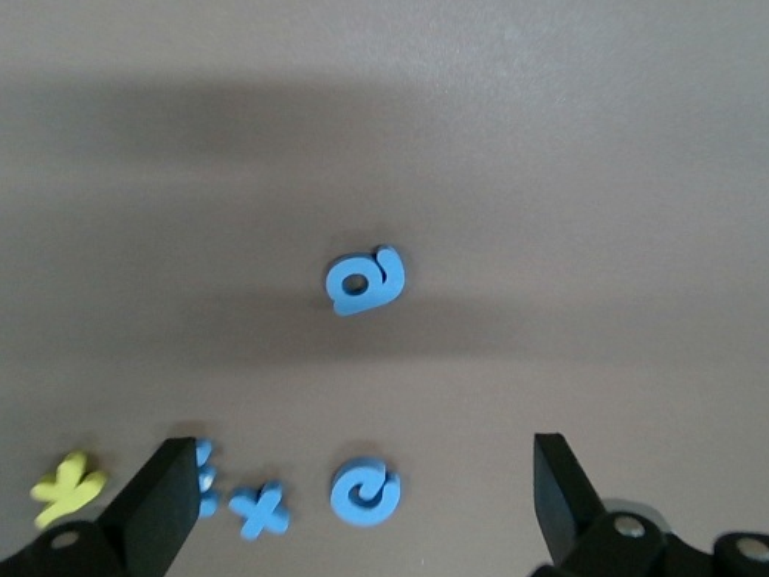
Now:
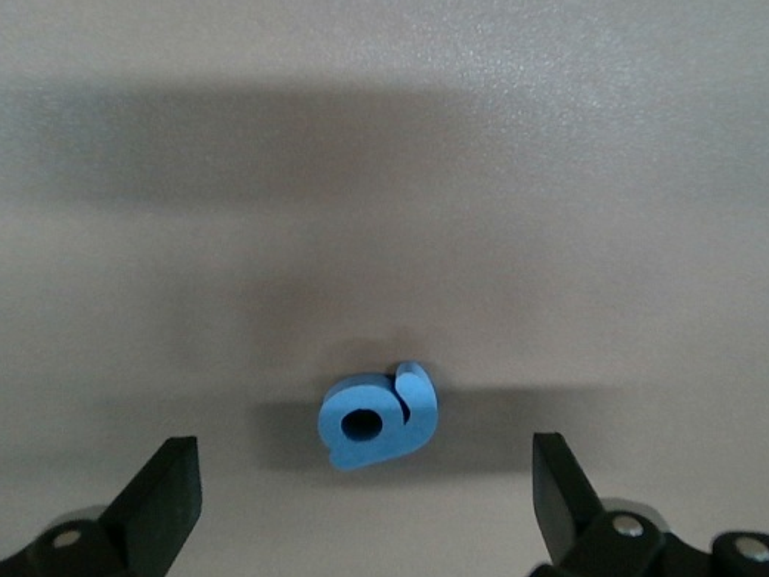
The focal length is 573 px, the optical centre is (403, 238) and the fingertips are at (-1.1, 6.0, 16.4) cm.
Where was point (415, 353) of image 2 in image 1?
[392, 239]
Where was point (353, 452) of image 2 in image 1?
[351, 302]
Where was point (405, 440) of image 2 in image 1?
[383, 295]
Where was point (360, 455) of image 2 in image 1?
[354, 305]
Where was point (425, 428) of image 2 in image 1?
[397, 286]
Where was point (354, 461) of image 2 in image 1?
[351, 309]
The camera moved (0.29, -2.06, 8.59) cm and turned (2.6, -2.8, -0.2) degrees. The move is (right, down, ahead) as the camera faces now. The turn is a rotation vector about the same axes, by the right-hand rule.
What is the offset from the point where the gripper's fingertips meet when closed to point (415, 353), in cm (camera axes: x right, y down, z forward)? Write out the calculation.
Match in image 1: (392, 239)
Lens distortion: small
With the camera's turn undone = (392, 239) rotated by (-2.6, 2.8, 0.2) degrees = (420, 265)
Parallax in y = 265 - 353 = -88 px
Pixels from centre = 265 - 238 = 27 px
Depth = (focal length * move down - pixels from centre * move ahead) / parallax = (573 * (-2.06) - 27 * 8.59) / (-88) = (-1180.38 - 231.93) / (-88) = -1412.31 / (-88) = 16.0 cm
Right of the camera = (x - centre x) * depth / focal length = (415 - 403) * 16.0 / 573 = 0.3 cm
Down from the camera = (y - centre y) * depth / focal length = (353 - 238) * 16.0 / 573 = 3.2 cm
Offset = (right, down, depth) - fingertips = (0.3, 3.2, 16.0) - (-1.1, 6.0, 16.4) = (1.4, -2.8, -0.4) cm
Between the fingers? no
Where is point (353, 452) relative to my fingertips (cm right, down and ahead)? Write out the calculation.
Match in image 1: (351, 302)
Lens distortion: small
With the camera's turn undone = (351, 302) rotated by (-2.6, 2.8, 0.2) degrees = (379, 328)
Parallax in y = 328 - 452 = -124 px
Pixels from centre = 328 - 238 = 90 px
Depth = (focal length * move down - pixels from centre * move ahead) / parallax = (573 * (-2.06) - 90 * 8.59) / (-124) = (-1180.38 - 773.1) / (-124) = -1953.48 / (-124) = 15.8 cm
Right of the camera = (x - centre x) * depth / focal length = (353 - 403) * 15.8 / 573 = -1.4 cm
Down from the camera = (y - centre y) * depth / focal length = (452 - 238) * 15.8 / 573 = 5.9 cm
Offset = (right, down, depth) - fingertips = (-1.4, 5.9, 15.8) - (-1.1, 6.0, 16.4) = (-0.3, -0.1, -0.6) cm
Between the fingers? yes
